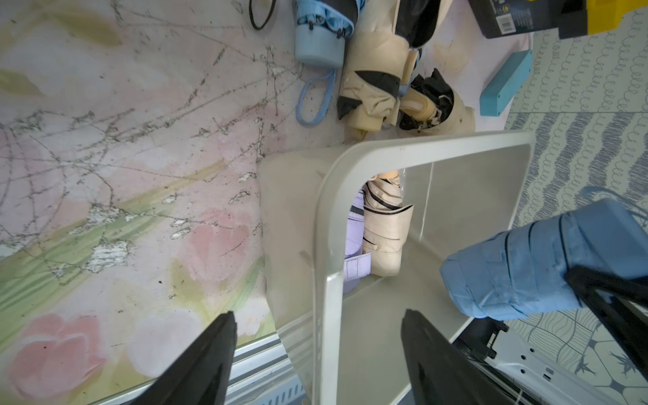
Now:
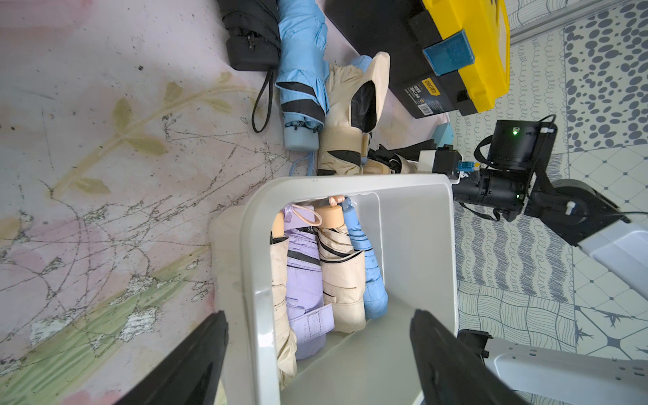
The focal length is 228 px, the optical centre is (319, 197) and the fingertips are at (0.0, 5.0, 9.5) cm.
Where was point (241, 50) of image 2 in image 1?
out of view
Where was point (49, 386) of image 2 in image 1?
[11, 307]
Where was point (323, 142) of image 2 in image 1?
[351, 57]
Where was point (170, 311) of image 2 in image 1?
[146, 246]
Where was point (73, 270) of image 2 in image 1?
[10, 191]
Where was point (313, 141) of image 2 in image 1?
[336, 53]
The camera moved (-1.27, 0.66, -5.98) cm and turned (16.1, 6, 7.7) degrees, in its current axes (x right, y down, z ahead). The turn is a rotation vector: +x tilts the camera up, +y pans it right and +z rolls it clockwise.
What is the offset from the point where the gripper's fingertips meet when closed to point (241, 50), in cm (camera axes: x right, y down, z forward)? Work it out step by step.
Match in image 1: out of view, so can't triangulate
Depth ≈ 23.2 cm
Right of the camera ≈ -7.9 cm
Down from the camera ≈ -14.0 cm
From the fingertips = (right, down, depth) − fingertips = (-7.9, -14.0, 23.2) − (0.0, 5.0, 9.5) = (-7.9, -19.0, 13.7) cm
Between the fingers? no
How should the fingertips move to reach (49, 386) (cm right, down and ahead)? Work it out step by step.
Match in image 1: (11, 307)
Lens distortion: small
Without the rotation = (11, 307) rotated by (-16.1, -6, -7.7) degrees = (-145, 508)
Parallax in x = -145 − 49 = -194 px
Pixels from centre = -145 − 319 = -464 px
Depth = (focal length × move right − pixels from centre × move ahead) ÷ parallax = (228 × (-1.27) − (-464) × (-5.98)) ÷ (-194) = (-289.56 − 2774.72) ÷ (-194) = -3064.28 ÷ (-194) = 15.8 cm
Right of the camera ≈ -18.8 cm
Down from the camera ≈ 12.4 cm
From the fingertips = (right, down, depth) − fingertips = (-18.8, 12.4, 15.8) − (0.0, 5.0, 9.5) = (-18.8, 7.4, 6.3) cm
Between the fingers? no
